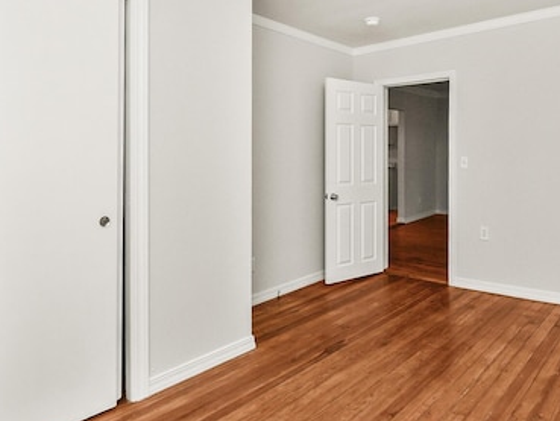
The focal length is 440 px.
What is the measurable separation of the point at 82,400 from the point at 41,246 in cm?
76

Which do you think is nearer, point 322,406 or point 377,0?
point 322,406

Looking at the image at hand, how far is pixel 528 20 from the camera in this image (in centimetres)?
354

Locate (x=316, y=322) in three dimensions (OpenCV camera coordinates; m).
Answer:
(0.29, 0.83, 3.38)

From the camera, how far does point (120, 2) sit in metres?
2.21

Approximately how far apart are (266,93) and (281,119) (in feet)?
0.94

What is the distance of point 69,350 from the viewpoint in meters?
2.17

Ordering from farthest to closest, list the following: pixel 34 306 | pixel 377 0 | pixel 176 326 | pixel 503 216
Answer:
pixel 503 216 → pixel 377 0 → pixel 176 326 → pixel 34 306

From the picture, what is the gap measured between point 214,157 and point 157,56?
2.12ft

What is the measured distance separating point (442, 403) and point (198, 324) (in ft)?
4.54

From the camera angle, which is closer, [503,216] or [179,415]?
[179,415]

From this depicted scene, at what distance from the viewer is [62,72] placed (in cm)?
203

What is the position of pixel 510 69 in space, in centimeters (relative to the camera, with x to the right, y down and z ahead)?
(205, -125, 370)

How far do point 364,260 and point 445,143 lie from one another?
5.43 metres

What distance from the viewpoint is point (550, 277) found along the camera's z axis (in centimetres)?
367

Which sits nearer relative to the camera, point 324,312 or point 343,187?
point 324,312

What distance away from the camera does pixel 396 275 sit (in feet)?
15.1

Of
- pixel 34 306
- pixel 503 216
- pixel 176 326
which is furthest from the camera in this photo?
pixel 503 216

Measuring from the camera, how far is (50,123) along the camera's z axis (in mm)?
2018

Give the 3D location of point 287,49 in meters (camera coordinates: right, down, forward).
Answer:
(0.08, -1.50, 3.99)

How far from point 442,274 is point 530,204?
48.0 inches

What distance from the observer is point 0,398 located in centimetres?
199

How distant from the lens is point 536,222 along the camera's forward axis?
3706 mm
